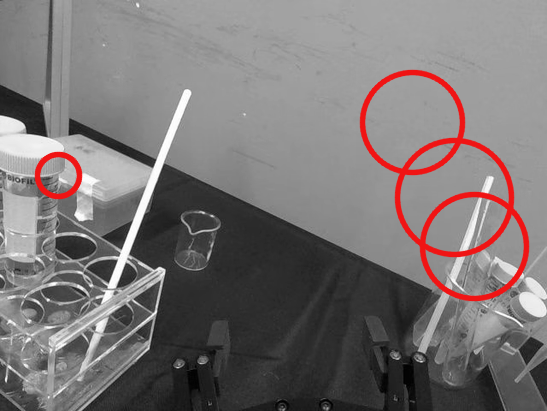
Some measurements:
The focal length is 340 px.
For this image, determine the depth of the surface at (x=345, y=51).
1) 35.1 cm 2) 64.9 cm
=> 2) 64.9 cm
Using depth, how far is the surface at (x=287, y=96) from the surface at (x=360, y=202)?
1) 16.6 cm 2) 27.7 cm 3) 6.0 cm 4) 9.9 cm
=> 2) 27.7 cm
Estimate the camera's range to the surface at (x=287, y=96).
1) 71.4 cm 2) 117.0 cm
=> 1) 71.4 cm
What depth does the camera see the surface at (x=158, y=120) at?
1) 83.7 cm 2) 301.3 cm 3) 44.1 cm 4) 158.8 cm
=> 1) 83.7 cm
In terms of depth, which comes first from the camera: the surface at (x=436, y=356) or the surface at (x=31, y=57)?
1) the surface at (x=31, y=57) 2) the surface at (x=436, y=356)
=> 2) the surface at (x=436, y=356)
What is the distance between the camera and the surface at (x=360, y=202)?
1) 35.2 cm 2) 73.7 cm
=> 2) 73.7 cm
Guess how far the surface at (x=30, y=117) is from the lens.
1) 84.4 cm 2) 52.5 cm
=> 2) 52.5 cm
